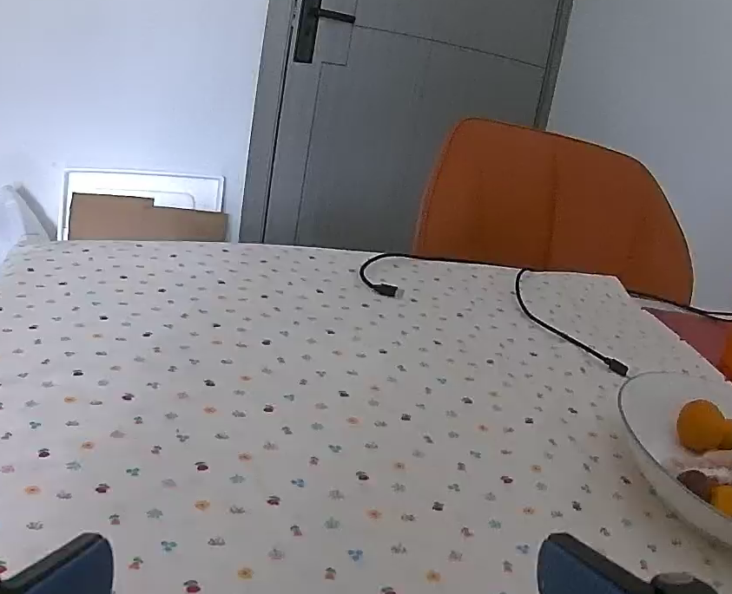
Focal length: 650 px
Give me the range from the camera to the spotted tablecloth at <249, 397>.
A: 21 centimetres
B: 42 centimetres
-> B
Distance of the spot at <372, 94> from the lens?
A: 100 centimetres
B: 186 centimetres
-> B
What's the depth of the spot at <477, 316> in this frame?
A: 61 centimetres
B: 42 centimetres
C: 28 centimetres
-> A
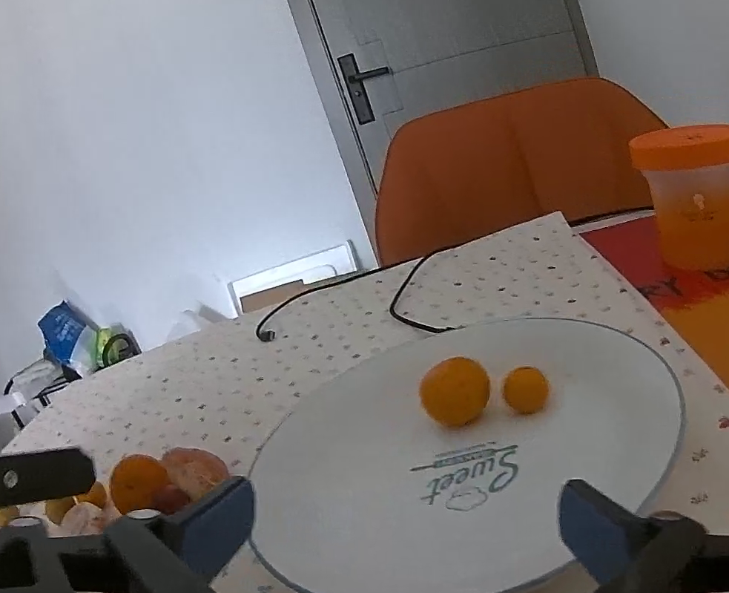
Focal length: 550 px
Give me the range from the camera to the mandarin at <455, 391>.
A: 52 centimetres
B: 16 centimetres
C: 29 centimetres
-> C
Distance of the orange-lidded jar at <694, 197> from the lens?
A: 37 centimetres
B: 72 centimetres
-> A
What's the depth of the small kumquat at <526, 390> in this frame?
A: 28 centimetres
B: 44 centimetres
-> A
